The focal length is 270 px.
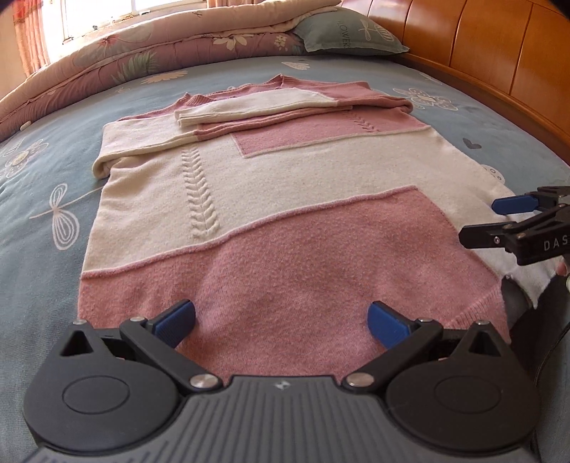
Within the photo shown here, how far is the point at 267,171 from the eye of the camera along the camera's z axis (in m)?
0.235

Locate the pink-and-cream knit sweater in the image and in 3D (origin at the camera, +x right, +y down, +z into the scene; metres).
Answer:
(285, 198), at (0.003, -0.033, 0.208)

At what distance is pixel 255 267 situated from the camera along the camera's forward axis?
16.7 cm

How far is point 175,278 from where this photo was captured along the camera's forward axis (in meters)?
0.160

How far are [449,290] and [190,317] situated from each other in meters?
0.165

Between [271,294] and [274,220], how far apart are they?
5.9 centimetres

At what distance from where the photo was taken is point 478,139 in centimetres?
34.4

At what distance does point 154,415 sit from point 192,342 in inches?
3.72

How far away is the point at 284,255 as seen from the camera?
172 millimetres

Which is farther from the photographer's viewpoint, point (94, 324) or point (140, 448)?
point (94, 324)

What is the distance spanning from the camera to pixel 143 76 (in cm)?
69.2

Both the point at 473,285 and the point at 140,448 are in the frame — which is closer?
the point at 140,448

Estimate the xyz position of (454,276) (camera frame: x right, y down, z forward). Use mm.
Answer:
(125, 26, 162)

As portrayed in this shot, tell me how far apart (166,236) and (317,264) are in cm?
11.1

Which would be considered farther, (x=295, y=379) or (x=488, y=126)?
(x=488, y=126)

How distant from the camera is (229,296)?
153 mm

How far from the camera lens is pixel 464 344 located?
66 millimetres

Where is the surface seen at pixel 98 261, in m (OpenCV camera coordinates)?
(-0.134, 0.016, 0.161)

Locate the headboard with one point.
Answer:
(498, 67)
